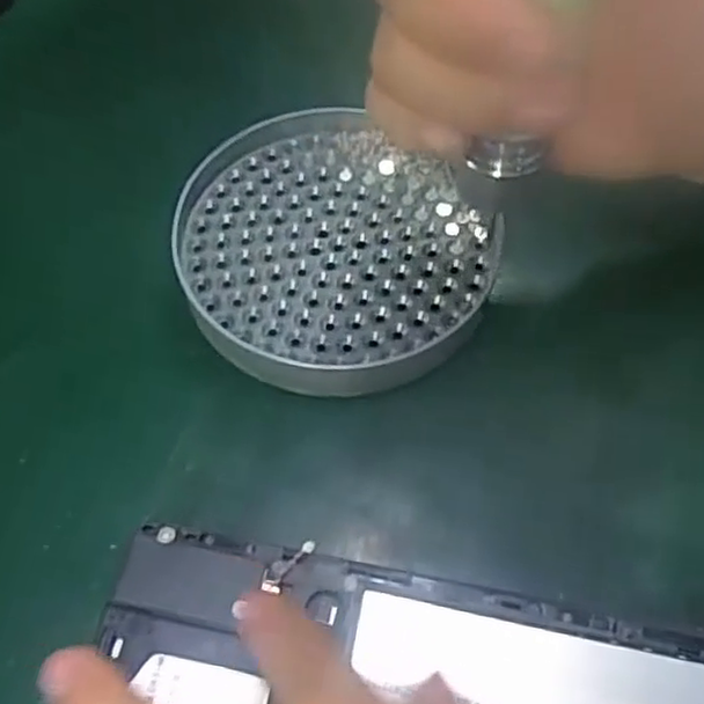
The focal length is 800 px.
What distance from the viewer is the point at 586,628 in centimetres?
20.9

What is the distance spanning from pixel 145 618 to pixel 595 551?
0.450 ft

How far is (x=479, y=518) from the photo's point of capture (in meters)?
0.252

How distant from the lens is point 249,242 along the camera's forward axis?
291mm

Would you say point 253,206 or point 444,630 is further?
point 253,206

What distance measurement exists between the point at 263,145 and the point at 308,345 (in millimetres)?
92

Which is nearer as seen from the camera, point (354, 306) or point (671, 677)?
point (671, 677)

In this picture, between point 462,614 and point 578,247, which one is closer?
point 462,614

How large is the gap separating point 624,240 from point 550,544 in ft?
0.416

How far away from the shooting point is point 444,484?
0.258 meters

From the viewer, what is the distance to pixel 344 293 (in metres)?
0.281

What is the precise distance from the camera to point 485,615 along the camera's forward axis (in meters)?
0.211

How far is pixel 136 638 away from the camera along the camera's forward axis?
0.678ft

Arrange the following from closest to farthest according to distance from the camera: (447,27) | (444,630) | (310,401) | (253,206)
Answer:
(447,27) → (444,630) → (310,401) → (253,206)

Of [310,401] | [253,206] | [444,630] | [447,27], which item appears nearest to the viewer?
[447,27]

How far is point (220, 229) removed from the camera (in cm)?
29.4

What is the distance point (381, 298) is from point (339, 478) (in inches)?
2.59

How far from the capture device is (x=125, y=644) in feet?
0.677

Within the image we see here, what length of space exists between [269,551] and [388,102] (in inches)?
5.01

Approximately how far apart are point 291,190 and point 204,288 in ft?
0.177

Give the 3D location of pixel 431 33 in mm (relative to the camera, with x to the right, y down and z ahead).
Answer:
(19, -76, 192)

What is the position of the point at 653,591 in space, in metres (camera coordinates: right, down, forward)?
(0.091, 0.073, 0.240)

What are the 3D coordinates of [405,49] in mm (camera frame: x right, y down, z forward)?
(13, -75, 199)
